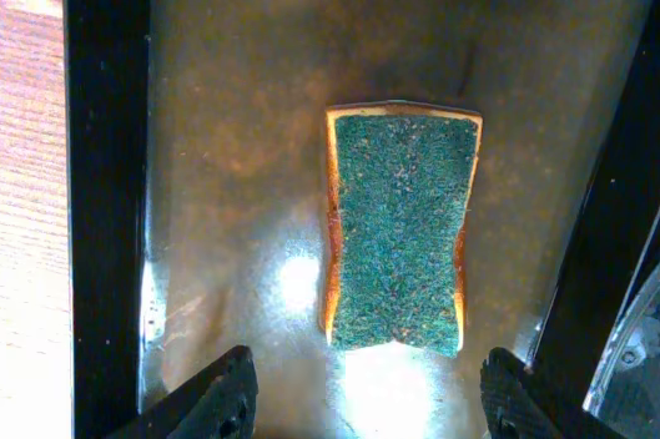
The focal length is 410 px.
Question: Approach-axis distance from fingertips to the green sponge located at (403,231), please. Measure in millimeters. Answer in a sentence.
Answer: For the fingertips to be even with the green sponge located at (403,231), the arm must advance 59 mm.

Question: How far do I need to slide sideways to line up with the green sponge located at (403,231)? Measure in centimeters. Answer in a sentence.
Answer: The left-right offset of the green sponge located at (403,231) with respect to the end effector is 1.3 cm right.

